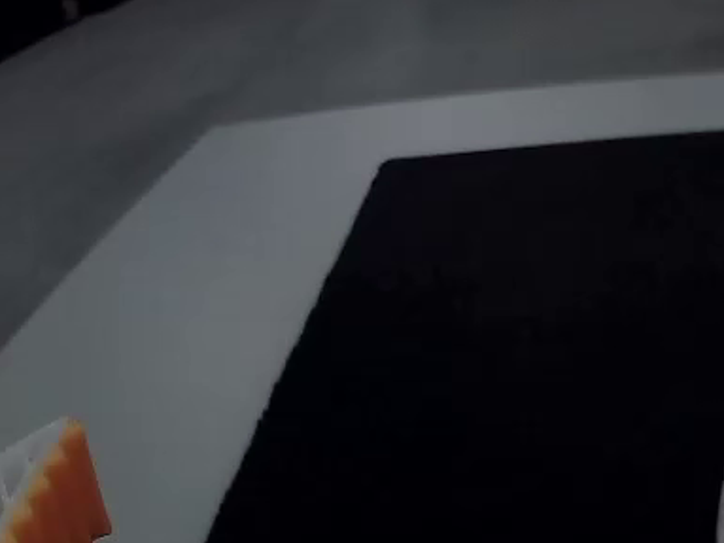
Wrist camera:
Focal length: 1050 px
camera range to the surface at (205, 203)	91.7 centimeters
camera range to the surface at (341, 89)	418.2 centimeters
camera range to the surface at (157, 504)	50.2 centimeters
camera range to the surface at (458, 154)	90.4 centimeters
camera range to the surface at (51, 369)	66.3 centimeters
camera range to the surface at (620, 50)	408.9 centimeters
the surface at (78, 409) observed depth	60.5 centimeters
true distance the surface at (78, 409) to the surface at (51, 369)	7.0 centimeters
